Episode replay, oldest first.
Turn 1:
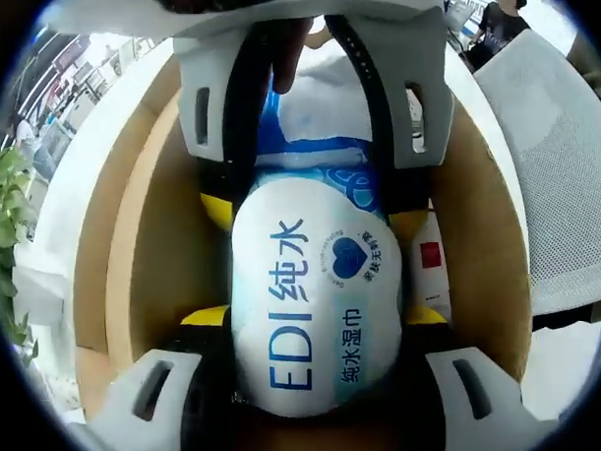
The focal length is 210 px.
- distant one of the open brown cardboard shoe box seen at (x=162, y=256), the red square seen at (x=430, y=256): the red square
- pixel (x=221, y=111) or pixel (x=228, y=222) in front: pixel (x=221, y=111)
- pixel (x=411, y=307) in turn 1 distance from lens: 9.6cm
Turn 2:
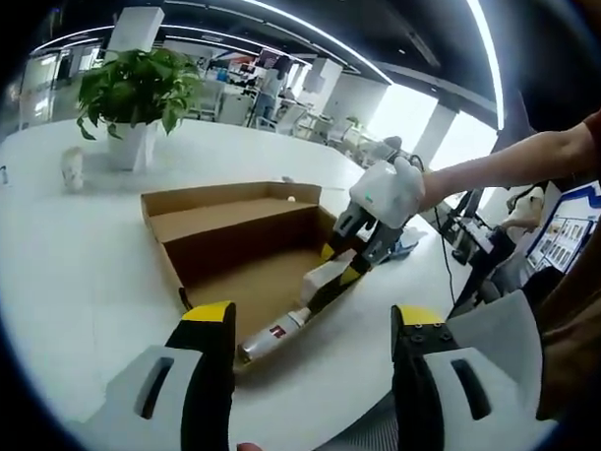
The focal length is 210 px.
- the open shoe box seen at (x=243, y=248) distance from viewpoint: 30.8cm
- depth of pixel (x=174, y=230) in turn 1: 8.3cm
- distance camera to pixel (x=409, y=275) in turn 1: 10.7cm
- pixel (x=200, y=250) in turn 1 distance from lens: 10.2cm
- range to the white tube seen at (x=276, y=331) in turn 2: 23.1cm
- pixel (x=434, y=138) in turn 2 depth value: 420.1cm
